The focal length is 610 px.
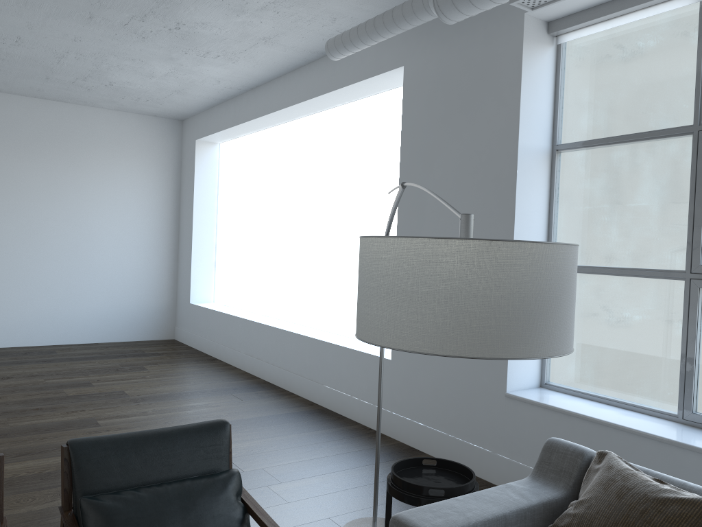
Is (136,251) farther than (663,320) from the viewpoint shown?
No

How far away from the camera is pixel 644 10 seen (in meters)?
3.41

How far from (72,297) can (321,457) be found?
17.8 feet

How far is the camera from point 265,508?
10.9 ft

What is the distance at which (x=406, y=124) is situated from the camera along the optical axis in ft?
15.3

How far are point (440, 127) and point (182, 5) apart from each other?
2165 millimetres

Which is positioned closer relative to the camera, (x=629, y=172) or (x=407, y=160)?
(x=407, y=160)

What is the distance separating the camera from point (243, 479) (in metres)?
3.73

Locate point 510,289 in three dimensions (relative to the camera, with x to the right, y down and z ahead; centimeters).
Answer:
(27, 4, 102)

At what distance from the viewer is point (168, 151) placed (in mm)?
8851

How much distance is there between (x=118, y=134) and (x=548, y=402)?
23.2 feet

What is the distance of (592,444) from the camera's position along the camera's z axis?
328 cm

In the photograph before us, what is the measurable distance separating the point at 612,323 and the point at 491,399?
36.6 ft

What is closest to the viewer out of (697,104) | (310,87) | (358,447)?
(697,104)

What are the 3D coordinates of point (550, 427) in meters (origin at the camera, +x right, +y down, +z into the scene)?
(1.15, 0.95, 3.51)

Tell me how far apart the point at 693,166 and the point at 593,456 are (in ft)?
5.59

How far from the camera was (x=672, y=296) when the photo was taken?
1475 cm

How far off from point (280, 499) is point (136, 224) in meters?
6.11

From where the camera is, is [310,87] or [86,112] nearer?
[310,87]

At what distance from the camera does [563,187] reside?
48.1 ft

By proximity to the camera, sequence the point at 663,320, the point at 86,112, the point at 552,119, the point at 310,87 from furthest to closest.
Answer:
the point at 663,320 → the point at 86,112 → the point at 310,87 → the point at 552,119

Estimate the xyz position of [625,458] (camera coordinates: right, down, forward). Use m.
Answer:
(1.41, 1.00, 3.12)

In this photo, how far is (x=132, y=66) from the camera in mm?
6268
